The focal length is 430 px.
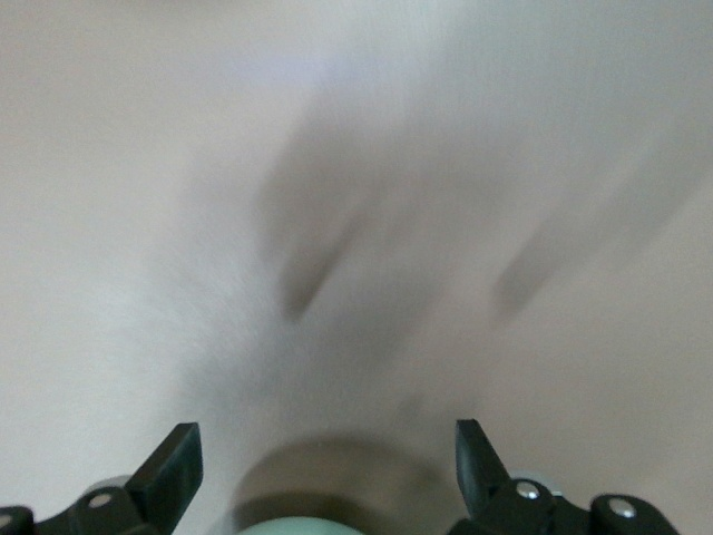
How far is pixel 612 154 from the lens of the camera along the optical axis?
16.8 centimetres

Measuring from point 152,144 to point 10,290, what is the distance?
0.10 m

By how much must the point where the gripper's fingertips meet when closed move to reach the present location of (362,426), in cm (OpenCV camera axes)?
(1.2, 2.0, 5.5)

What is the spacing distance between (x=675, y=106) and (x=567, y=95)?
1.61 inches

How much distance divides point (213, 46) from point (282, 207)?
6.5 cm

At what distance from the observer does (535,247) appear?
18.2 cm

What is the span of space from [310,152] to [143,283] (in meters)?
0.10

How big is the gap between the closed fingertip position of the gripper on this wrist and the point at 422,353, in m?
0.06

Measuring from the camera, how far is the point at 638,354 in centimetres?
19.8

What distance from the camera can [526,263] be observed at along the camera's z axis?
0.607 feet

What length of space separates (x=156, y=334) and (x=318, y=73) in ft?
0.46

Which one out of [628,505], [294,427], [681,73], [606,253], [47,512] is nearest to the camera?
[628,505]

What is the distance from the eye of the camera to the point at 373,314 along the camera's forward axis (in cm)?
19.6

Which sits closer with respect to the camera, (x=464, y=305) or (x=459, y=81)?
(x=459, y=81)

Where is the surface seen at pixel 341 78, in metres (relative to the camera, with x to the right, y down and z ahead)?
(-0.007, -0.072, 0.162)

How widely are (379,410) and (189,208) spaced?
0.428 ft

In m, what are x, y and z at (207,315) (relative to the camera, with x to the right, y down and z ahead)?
(-0.070, 0.022, 0.200)

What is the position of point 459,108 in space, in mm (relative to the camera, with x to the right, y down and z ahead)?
(38, -61, 164)

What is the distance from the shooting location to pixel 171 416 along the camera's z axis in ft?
0.73

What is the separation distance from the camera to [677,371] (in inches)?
7.91

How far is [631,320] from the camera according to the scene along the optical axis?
19.2 cm

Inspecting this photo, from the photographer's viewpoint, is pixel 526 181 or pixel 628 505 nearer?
pixel 628 505

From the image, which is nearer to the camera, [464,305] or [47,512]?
[464,305]

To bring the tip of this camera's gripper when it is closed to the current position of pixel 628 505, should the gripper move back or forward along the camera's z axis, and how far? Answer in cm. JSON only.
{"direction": "back", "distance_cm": 6.9}

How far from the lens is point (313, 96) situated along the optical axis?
165 millimetres

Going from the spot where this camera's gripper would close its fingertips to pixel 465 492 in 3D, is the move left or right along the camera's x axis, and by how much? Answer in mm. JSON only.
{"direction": "right", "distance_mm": 44}

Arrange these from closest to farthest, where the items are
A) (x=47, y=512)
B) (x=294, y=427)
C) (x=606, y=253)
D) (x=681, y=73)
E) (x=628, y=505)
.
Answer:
(x=628, y=505) → (x=681, y=73) → (x=606, y=253) → (x=294, y=427) → (x=47, y=512)
